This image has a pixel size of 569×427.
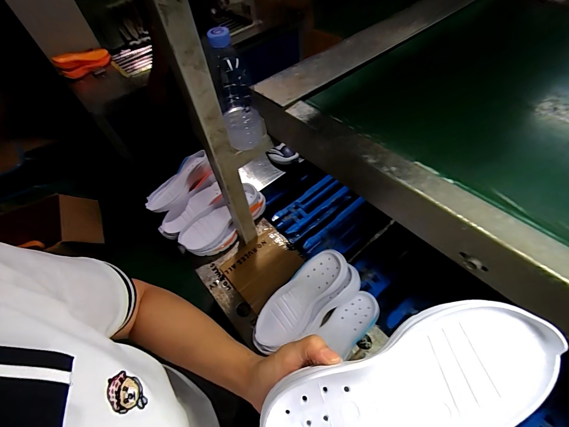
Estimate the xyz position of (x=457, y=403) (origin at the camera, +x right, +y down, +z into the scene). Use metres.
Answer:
(0.138, 0.152, 0.225)

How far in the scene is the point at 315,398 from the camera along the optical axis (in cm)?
24.0

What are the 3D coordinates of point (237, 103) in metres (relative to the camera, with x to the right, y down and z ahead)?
(-0.087, -0.204, 0.522)

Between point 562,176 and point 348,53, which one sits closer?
point 562,176

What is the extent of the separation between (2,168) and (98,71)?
33.54 inches

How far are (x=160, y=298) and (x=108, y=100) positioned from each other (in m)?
1.426

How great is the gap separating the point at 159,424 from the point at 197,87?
393mm

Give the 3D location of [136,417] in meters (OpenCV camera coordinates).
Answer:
(-0.108, 0.149, 0.205)

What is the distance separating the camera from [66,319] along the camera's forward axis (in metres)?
0.219

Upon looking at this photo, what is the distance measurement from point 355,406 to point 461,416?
0.263 feet

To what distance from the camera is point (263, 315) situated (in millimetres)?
613

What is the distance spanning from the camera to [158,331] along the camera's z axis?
0.346 m

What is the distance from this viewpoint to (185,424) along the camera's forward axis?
237 millimetres

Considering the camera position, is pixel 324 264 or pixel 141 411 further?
pixel 324 264

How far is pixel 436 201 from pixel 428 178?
0.037 meters

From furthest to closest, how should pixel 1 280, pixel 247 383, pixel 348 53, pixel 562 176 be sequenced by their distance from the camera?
pixel 348 53, pixel 562 176, pixel 247 383, pixel 1 280

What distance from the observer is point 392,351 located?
236 mm

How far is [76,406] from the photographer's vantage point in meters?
0.180

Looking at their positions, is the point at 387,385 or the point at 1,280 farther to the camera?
the point at 387,385

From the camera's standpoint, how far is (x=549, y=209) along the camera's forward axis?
0.310 meters

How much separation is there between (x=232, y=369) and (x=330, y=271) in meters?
0.321

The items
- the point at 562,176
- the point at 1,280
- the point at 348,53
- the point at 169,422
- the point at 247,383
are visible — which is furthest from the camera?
the point at 348,53

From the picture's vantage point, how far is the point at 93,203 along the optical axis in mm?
1609
